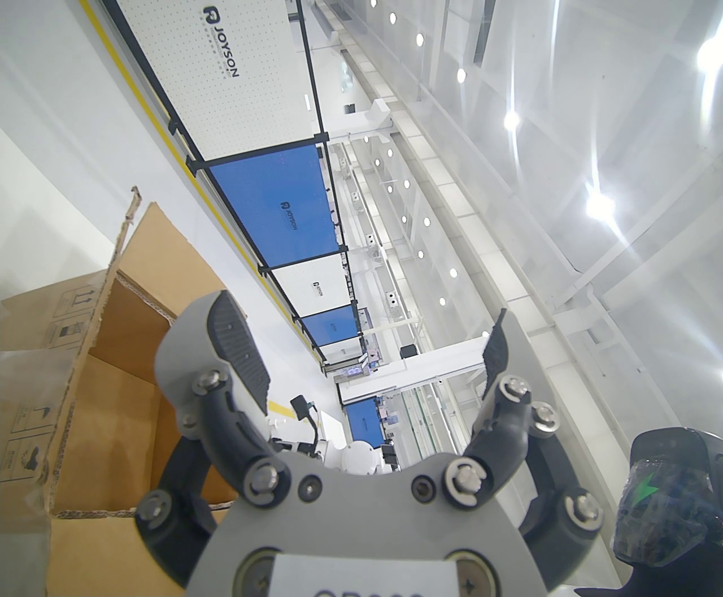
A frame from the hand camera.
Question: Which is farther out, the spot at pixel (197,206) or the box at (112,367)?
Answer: spot at pixel (197,206)

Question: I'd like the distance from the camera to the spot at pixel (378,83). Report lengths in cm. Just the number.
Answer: 791.5

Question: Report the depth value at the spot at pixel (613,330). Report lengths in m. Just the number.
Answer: 4.103

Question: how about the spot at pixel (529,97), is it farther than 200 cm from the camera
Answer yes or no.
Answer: yes

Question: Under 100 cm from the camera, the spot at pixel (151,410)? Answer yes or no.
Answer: yes

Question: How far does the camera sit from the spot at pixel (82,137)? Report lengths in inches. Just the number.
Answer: 45.3

